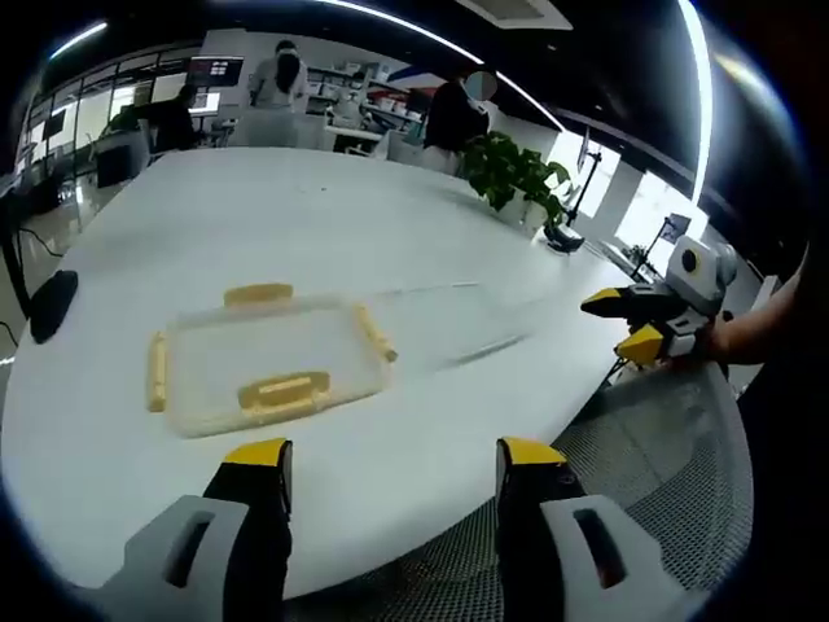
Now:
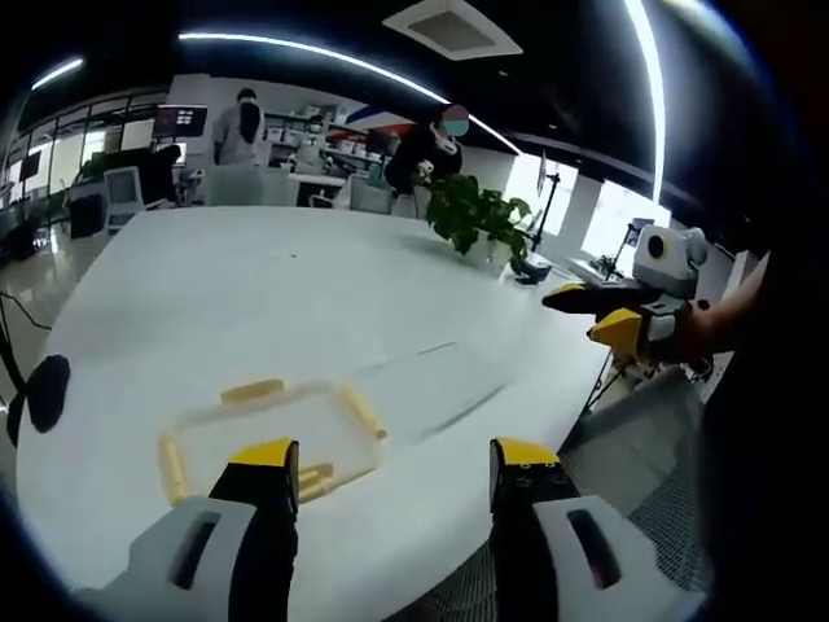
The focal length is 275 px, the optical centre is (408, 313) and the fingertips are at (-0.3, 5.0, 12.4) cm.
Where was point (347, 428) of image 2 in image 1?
[354, 344]
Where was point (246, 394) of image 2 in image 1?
[251, 297]
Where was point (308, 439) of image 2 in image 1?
[308, 352]
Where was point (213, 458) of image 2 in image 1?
[204, 361]
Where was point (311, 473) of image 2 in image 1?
[302, 380]
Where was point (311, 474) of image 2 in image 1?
[302, 381]
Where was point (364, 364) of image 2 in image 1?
[379, 287]
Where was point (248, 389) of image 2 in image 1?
[253, 290]
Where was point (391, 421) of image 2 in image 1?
[403, 345]
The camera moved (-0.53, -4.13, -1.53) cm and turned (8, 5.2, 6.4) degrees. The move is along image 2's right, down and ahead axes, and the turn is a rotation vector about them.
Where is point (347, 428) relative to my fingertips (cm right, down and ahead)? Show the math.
Same point in image 1: (354, 344)
Lens distortion: too large to triangulate
Depth ~ 23.7 cm
Right of the camera ~ -5.7 cm
Down from the camera ~ 10.7 cm
From the fingertips = (right, down, depth) - fingertips = (-5.7, 10.7, 23.7) - (-0.3, 5.0, 12.4) = (-5.4, 5.7, 11.3) cm
Would closing now pinch that exact spot? no
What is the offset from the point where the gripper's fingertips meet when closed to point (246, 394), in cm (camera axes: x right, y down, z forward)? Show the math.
Same point in image 1: (251, 297)
Lens distortion: too large to triangulate
Depth ~ 20.5 cm
Right of the camera ~ -14.3 cm
Down from the camera ~ 7.2 cm
From the fingertips = (right, down, depth) - fingertips = (-14.3, 7.2, 20.5) - (-0.3, 5.0, 12.4) = (-14.0, 2.2, 8.1) cm
Would closing now pinch that exact spot? no
